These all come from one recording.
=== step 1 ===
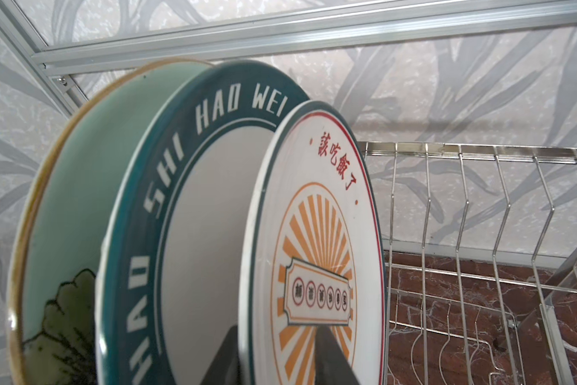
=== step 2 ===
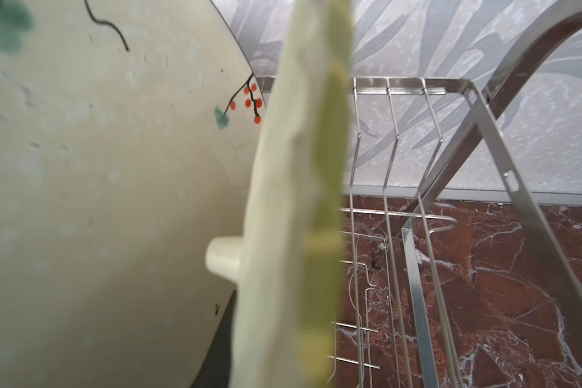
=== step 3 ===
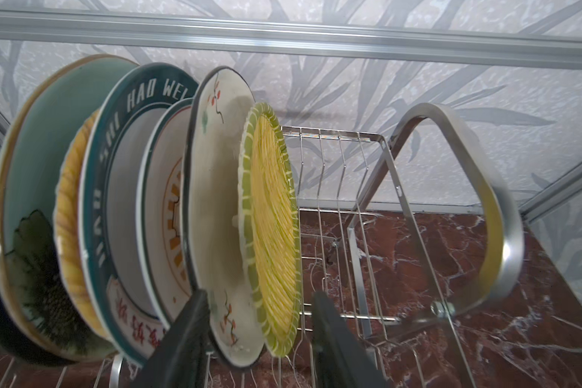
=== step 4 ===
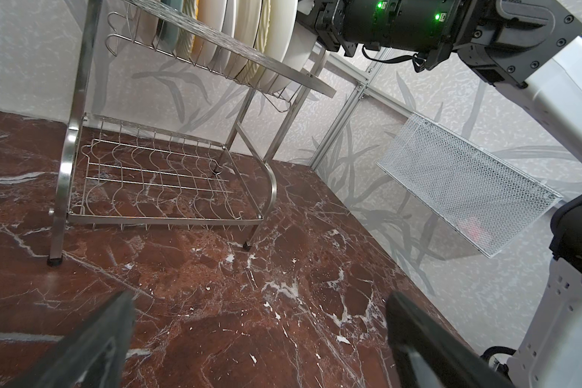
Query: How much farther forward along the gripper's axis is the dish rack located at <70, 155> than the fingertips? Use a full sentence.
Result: The fingertips would draw level with the dish rack located at <70, 155> after a forward move of 204 mm.
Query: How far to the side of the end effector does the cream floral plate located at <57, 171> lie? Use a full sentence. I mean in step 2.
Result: The sideways correction needed to align the end effector with the cream floral plate located at <57, 171> is 56 mm left.
